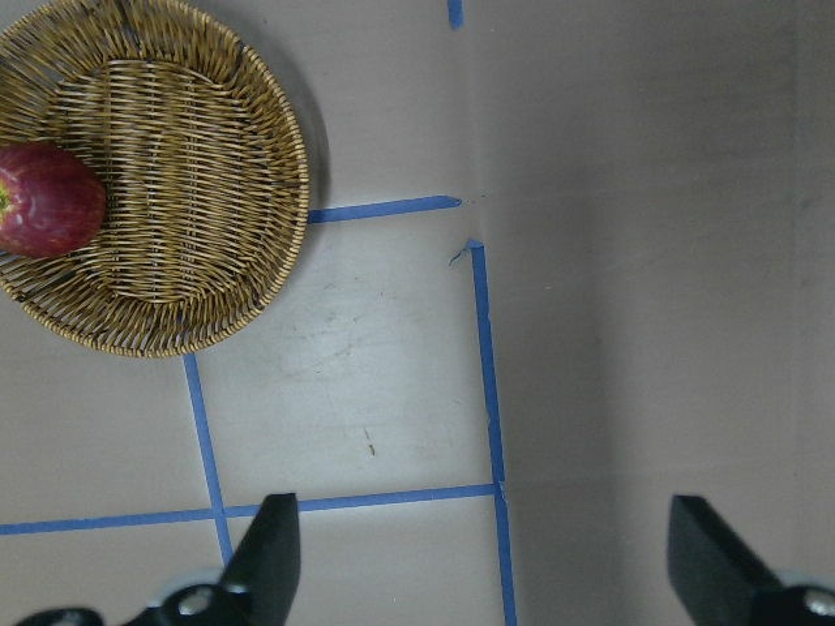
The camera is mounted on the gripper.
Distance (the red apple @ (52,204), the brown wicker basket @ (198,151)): 102 mm.
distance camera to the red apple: 390 mm.
